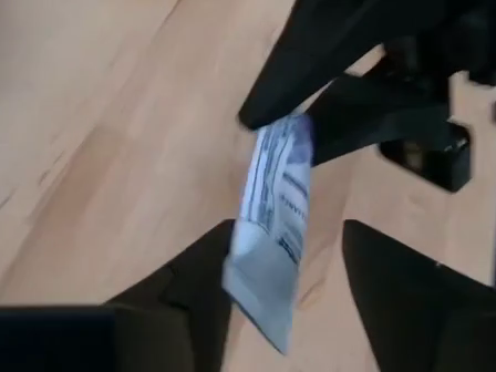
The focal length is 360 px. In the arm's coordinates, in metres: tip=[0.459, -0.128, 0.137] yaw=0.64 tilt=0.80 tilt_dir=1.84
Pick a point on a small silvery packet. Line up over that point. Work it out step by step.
Small silvery packet: at (258, 235)
Going straight down, the gripper lands at: (293, 238)
Error right in the picture ≈ -0.014 m
Error up in the picture ≈ -0.002 m
Picture right, in the arm's axes = (cos(yaw), sin(yaw)) = (cos(0.64), sin(0.64)) = (0.802, 0.597)
Picture up, in the arm's axes = (-sin(yaw), cos(yaw)) = (-0.597, 0.802)
Move = error right * picture right + error up * picture up = -0.014 * (0.802, 0.597) + (-0.002) * (-0.597, 0.802) = (-0.010, -0.010) m
New position = tip + move = (0.459, -0.128) + (-0.010, -0.010) = (0.449, -0.138) m
Distance to move = sqrt((-0.010)^2 + (-0.010)^2) = 0.014 m
Lined up before moving (within 0.02 m)? 0.014 < 0.02, so yes
